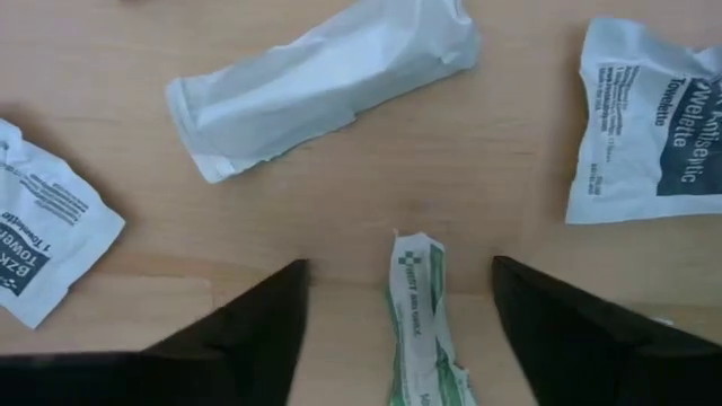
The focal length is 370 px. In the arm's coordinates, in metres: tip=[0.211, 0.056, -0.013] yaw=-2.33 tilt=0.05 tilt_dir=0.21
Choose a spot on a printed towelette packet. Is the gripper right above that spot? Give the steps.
Printed towelette packet: at (657, 117)
Spot straight below the gripper: (397, 270)
Error right in the picture ≈ 0.063 m
Error up in the picture ≈ 0.045 m
Picture right, in the arm's axes = (cos(yaw), sin(yaw)) = (cos(-2.33), sin(-2.33)) = (-0.688, -0.725)
Picture up, in the arm's axes = (-sin(yaw), cos(yaw)) = (0.725, -0.688)
Move = error right × picture right + error up × picture up = 0.063 × (-0.688, -0.725) + 0.045 × (0.725, -0.688) = (-0.011, -0.077) m
New position = tip + move = (0.211, 0.056) + (-0.011, -0.077) = (0.200, -0.021) m
Length of the move = √((-0.011)² + (-0.077)²) = 0.078 m
Lined up (within 0.02 m)? 0.078 ≥ 0.02, so no
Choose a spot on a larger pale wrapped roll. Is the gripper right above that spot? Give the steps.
Larger pale wrapped roll: at (322, 84)
Spot straight below the gripper: (397, 270)
Error right in the picture ≈ -0.021 m
Error up in the picture ≈ 0.054 m
Picture right, in the arm's axes = (cos(yaw), sin(yaw)) = (cos(-2.33), sin(-2.33)) = (-0.688, -0.725)
Picture up, in the arm's axes = (-sin(yaw), cos(yaw)) = (0.725, -0.688)
Move = error right × picture right + error up × picture up = -0.021 × (-0.688, -0.725) + 0.054 × (0.725, -0.688) = (0.054, -0.022) m
New position = tip + move = (0.211, 0.056) + (0.054, -0.022) = (0.265, 0.034) m
Length of the move = √(0.054² + (-0.022)²) = 0.058 m
Lined up (within 0.02 m)? 0.058 ≥ 0.02, so no
